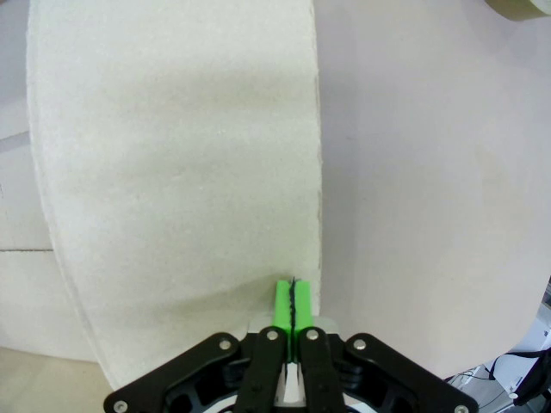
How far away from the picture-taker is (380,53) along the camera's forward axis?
18.8 centimetres

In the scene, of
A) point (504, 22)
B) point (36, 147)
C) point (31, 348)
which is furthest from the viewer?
point (31, 348)

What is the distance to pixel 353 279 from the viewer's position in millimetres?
241

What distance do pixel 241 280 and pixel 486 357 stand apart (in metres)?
0.386

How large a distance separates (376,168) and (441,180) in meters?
0.061

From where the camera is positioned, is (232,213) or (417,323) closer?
(232,213)

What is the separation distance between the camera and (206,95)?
11.0 cm

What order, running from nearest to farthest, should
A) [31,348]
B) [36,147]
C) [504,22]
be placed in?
[36,147], [504,22], [31,348]

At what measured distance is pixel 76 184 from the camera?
0.105 m

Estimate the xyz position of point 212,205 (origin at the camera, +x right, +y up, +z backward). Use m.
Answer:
(-0.026, 0.004, -0.125)

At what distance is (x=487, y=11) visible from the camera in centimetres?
17.9

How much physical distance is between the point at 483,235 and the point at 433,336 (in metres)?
0.119

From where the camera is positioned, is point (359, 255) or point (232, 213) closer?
point (232, 213)

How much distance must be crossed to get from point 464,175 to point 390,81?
0.103 metres

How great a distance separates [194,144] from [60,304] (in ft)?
0.723

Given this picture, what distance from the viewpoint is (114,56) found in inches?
3.77

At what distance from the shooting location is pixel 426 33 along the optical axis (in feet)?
0.606

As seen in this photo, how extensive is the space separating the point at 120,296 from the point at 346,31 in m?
0.209

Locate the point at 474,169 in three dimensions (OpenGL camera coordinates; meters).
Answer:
(0.170, 0.038, -0.224)

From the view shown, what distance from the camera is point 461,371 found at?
314mm

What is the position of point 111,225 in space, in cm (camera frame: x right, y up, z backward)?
(-6.8, -0.5, -11.5)

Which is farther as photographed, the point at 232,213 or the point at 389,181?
the point at 389,181

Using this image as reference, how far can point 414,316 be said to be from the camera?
0.264 meters
